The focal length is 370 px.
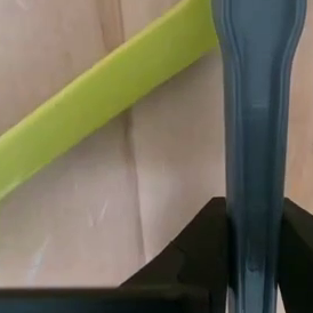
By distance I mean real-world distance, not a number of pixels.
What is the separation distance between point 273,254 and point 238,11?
5.5 centimetres

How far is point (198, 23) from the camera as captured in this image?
10.1 centimetres

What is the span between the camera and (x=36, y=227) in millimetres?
124

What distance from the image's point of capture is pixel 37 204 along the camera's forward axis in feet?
0.398

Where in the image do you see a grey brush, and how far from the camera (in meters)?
[258,81], 0.073 meters

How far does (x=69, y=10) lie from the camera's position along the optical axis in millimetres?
102

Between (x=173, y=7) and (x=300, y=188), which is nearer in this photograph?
(x=173, y=7)

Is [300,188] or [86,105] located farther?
[300,188]

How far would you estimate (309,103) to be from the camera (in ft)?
0.404

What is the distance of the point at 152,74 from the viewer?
10.5 cm

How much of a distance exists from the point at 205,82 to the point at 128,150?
3.2cm

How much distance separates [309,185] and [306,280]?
0.073 m

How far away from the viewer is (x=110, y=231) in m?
0.129

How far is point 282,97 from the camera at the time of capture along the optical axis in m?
0.074

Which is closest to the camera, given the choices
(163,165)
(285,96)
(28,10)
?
(285,96)

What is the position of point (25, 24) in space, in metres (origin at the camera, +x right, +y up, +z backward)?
(-0.033, 0.034, -0.102)

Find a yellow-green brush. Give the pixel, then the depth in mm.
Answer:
[69,98], 103 mm

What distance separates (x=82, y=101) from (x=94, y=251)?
0.054m

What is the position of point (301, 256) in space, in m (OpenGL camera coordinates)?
(0.031, -0.021, -0.074)
